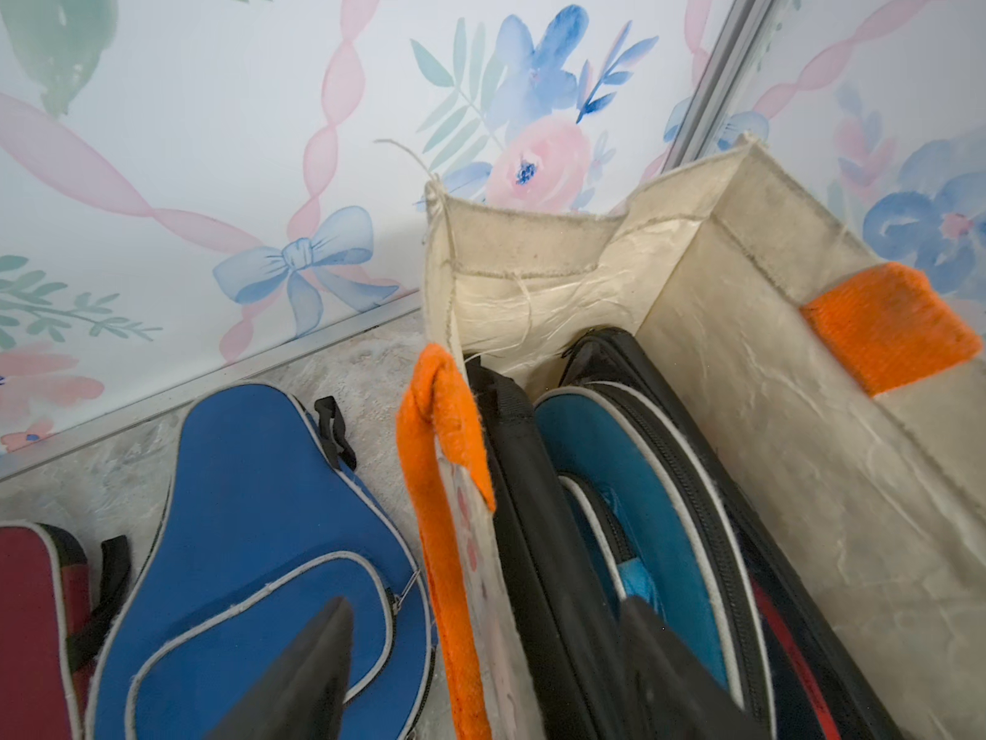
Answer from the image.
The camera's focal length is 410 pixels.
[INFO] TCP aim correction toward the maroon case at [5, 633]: 30cm left and 16cm down.
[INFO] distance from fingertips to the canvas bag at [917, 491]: 16cm.
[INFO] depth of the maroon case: 25cm.
